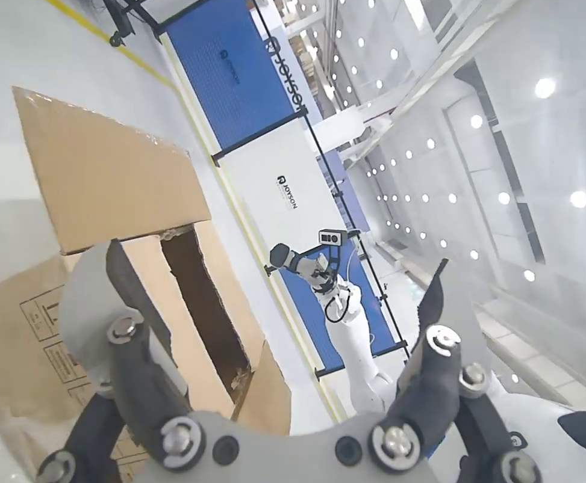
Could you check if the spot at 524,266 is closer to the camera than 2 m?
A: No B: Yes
A
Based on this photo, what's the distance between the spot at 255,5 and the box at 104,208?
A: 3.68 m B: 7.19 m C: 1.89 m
A
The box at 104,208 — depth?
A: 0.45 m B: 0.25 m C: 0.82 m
B
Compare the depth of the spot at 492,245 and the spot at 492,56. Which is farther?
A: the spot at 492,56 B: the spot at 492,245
B
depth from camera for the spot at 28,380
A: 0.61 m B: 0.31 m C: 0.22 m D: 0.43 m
C
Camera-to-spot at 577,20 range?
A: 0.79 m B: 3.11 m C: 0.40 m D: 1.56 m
B
